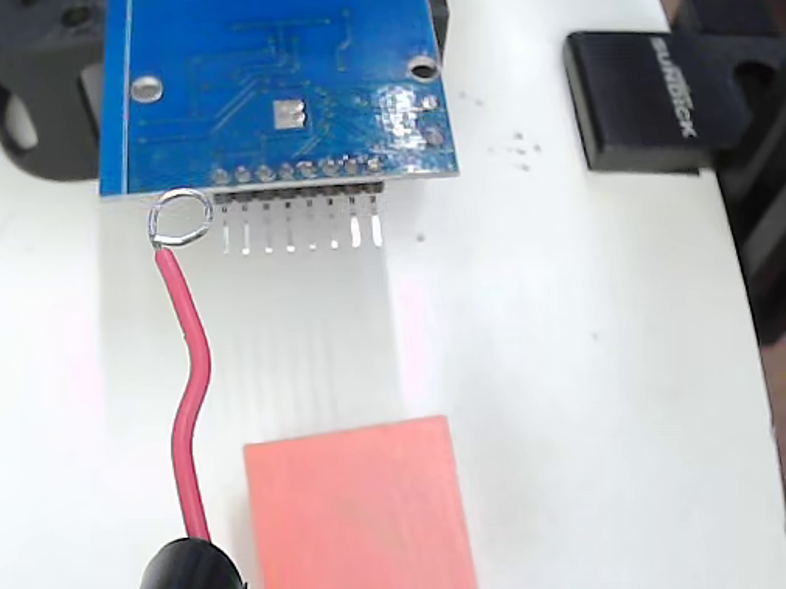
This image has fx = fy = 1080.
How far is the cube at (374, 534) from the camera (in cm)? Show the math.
Physical size: about 5.1 cm
Endpoints: (259, 555), (465, 518)
Size in the image = sqrt((465 - 259)^2 + (555 - 518)^2) = 209 px
Distance = focal length * physical size / size in the image = 1080 * 5.1 / 209 = 26.4 cm
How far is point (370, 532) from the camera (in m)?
0.257
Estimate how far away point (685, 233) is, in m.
0.339
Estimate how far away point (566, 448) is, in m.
0.312
